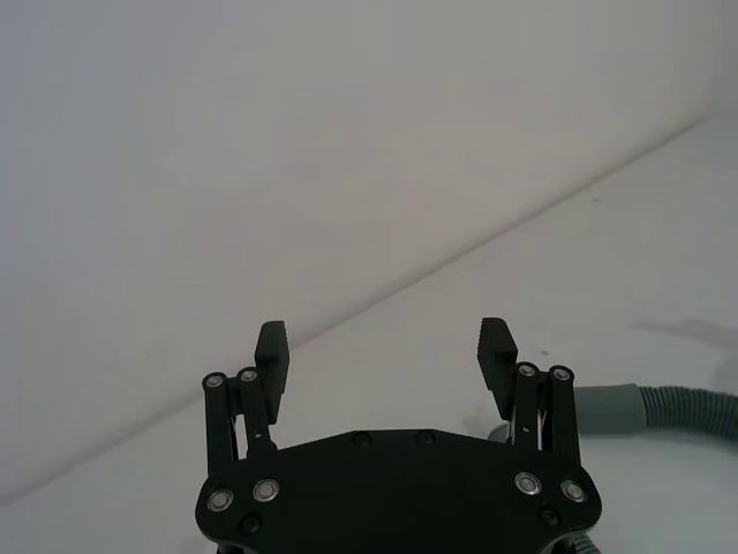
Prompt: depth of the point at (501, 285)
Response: The camera is 39.7 cm from the point at (501, 285).

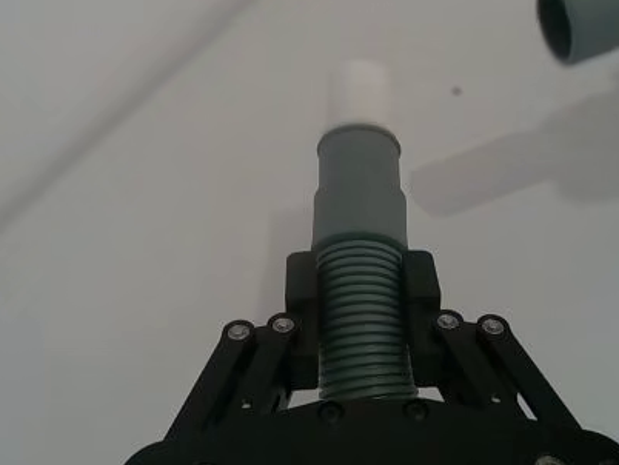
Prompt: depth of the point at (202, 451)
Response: The camera is 9.9 cm from the point at (202, 451).

